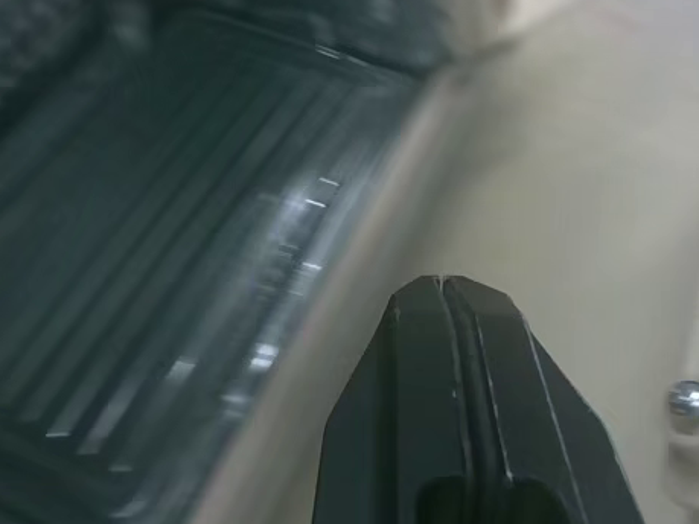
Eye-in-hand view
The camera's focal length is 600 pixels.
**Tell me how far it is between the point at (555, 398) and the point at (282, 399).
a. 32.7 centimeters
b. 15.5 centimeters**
b

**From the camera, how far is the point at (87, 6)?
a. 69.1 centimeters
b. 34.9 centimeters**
b

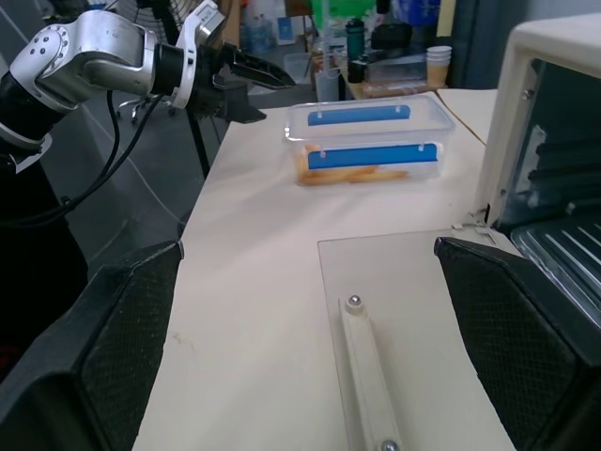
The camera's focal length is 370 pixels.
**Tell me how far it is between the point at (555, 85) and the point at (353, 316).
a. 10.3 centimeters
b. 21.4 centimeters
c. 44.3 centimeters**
b

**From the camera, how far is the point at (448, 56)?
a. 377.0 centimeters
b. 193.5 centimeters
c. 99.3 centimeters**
c

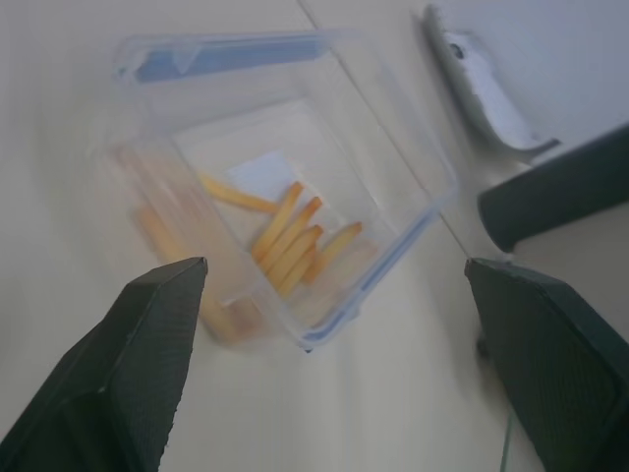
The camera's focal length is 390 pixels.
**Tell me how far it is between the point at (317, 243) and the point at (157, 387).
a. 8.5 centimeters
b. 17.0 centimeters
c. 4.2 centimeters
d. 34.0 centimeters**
b

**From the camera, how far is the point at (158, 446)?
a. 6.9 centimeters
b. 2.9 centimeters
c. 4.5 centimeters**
a

